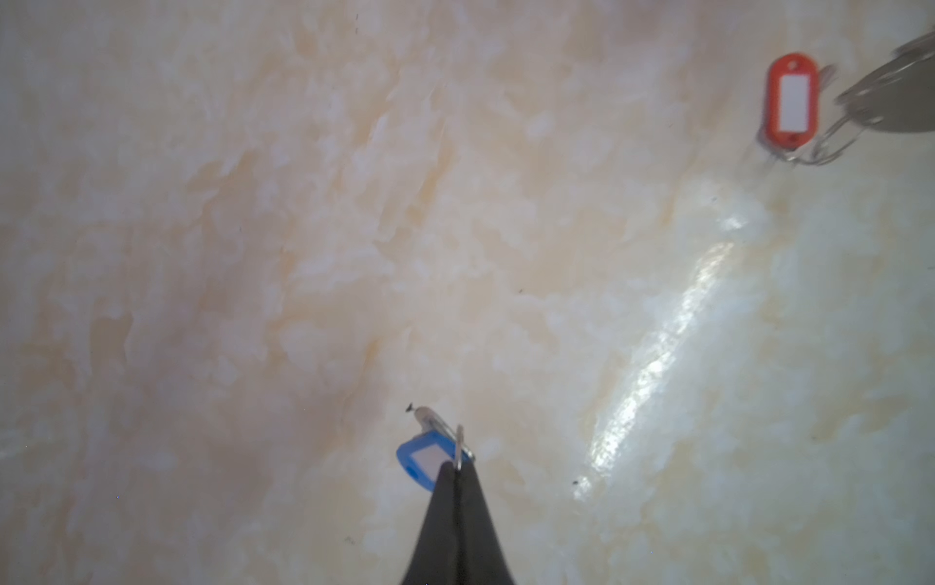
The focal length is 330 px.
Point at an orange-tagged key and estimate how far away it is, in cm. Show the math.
Location: (794, 71)
Opposite edges: (790, 150), (794, 53)
Size in the image = √((794 - 790)² + (150 - 53)²) = 97 px
True size ≈ 4.9 cm
Distance from the camera = focal length × true size / size in the image = 330 × 4.9 / 97 = 16.7 cm
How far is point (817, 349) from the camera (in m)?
0.174
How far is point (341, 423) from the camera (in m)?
0.193
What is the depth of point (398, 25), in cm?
19.6
